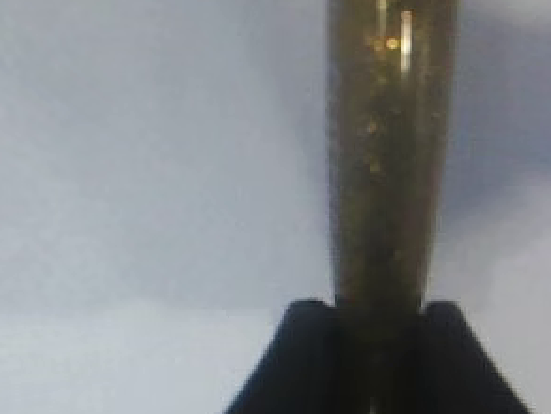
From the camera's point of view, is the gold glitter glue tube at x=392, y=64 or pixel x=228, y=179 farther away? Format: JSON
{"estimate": "pixel x=228, y=179"}

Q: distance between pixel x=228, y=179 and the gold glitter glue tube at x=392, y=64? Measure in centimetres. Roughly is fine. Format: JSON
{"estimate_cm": 5}

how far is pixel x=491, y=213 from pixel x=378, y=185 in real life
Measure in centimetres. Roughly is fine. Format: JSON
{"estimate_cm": 5}

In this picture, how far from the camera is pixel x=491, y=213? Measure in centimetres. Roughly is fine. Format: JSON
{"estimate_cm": 13}

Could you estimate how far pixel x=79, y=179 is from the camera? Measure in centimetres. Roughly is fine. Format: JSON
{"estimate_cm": 14}

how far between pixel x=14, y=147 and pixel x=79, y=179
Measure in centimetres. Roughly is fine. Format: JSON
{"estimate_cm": 1}

